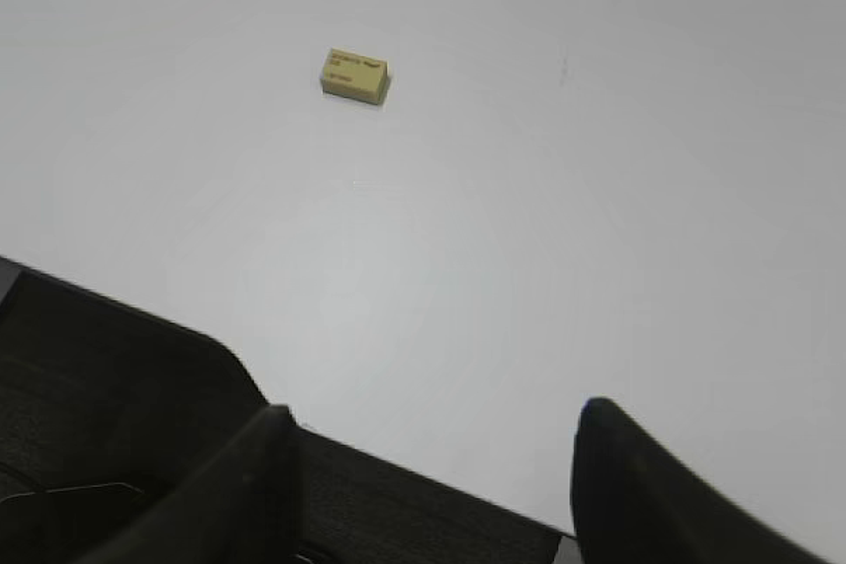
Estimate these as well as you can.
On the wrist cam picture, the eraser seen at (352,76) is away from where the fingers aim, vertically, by 35 millimetres up.
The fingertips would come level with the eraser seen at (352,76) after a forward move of 282 millimetres.
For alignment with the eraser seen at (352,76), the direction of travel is left.
